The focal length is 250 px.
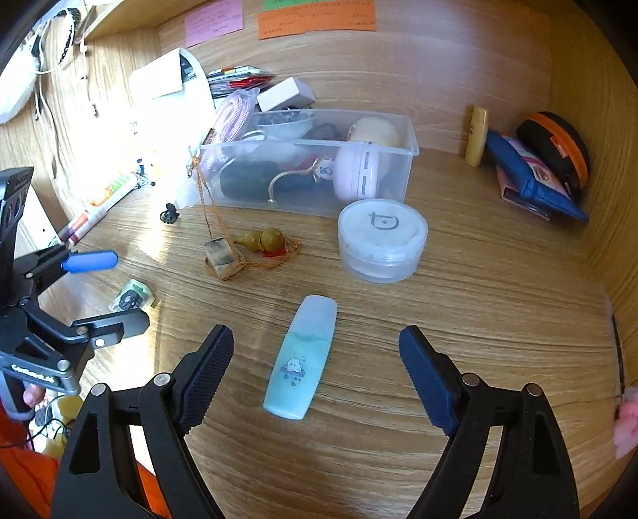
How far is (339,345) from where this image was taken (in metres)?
0.136

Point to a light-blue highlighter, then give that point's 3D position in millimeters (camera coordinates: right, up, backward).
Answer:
(301, 356), at (-7, -45, -118)

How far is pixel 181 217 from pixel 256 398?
223 millimetres

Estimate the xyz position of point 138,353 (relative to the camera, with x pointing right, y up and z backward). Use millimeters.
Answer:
(-123, -61, -131)

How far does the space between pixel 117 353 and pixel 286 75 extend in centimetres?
46.9

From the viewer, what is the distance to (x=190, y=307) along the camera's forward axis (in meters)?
0.160

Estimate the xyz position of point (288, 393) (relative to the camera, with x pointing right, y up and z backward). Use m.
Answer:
(-0.013, -0.059, -0.104)

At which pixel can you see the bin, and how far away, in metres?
(410, 149), 0.161 metres

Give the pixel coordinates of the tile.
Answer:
(132, 296)

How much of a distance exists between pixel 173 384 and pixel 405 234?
154 millimetres

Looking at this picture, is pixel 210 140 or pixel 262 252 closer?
pixel 262 252

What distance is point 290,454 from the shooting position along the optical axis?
93mm

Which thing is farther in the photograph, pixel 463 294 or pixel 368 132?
pixel 368 132

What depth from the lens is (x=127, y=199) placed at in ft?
1.056

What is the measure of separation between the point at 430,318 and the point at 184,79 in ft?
1.469

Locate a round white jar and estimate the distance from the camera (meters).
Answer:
(382, 239), 0.156 meters

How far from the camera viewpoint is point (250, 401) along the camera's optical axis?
0.113 m

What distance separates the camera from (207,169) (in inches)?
8.50

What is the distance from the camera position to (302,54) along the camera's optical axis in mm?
310

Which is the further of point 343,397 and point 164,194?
point 164,194

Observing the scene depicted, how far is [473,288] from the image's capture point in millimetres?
155
